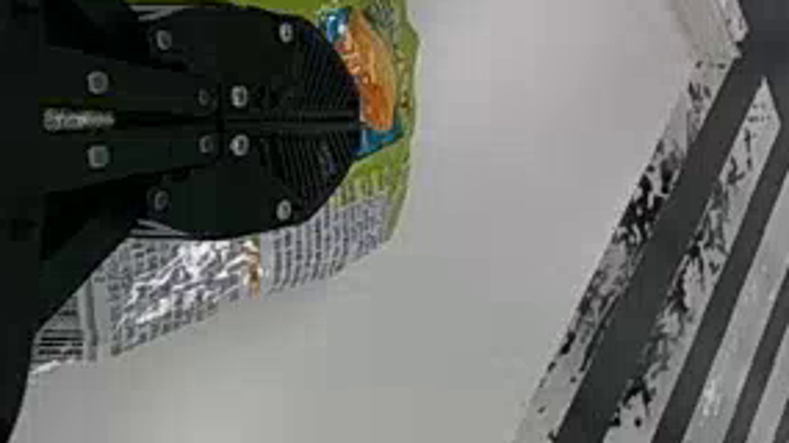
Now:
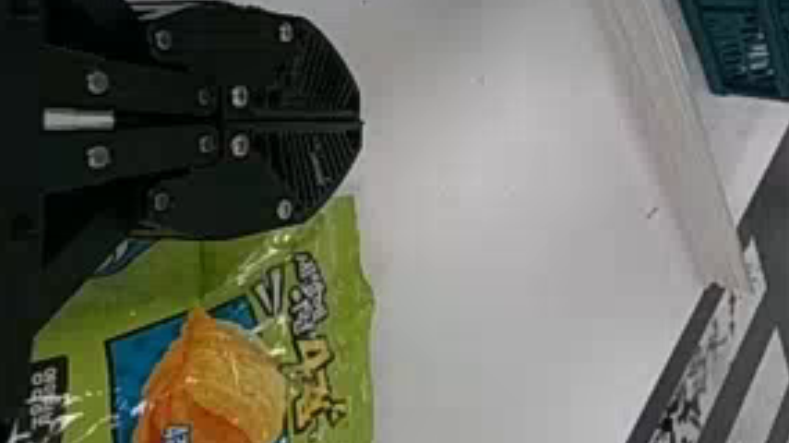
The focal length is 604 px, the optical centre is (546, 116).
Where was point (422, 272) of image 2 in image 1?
[461, 15]
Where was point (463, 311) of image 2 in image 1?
[496, 50]
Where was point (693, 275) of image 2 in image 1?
[689, 55]
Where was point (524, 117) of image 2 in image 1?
out of view
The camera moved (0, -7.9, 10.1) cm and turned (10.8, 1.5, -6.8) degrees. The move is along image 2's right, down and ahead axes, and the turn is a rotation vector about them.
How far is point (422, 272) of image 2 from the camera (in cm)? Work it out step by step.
Same point in image 1: (461, 15)
Lens distortion: small
Without the rotation = (461, 15) rotated by (-10.8, -1.5, 6.8) degrees = (452, 119)
Parallax in y = 119 − 272 = -153 px
Pixels from centre = 119 − 116 = 3 px
Depth = (focal length × move down − pixels from centre × move ahead) ÷ parallax = (604 × (-7.9) − 3 × 10.1) ÷ (-153) = (-4771.6 − 30.3) ÷ (-153) = -4801.9 ÷ (-153) = 31.4 cm
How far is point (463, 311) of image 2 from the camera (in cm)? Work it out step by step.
Same point in image 1: (496, 50)
Lens distortion: small
Without the rotation = (496, 50) rotated by (-10.8, -1.5, 6.8) degrees = (482, 158)
Parallax in y = 158 − 311 = -153 px
Pixels from centre = 158 − 116 = 42 px
Depth = (focal length × move down − pixels from centre × move ahead) ÷ parallax = (604 × (-7.9) − 42 × 10.1) ÷ (-153) = (-4771.6 − 424.2) ÷ (-153) = -5195.8 ÷ (-153) = 34.0 cm
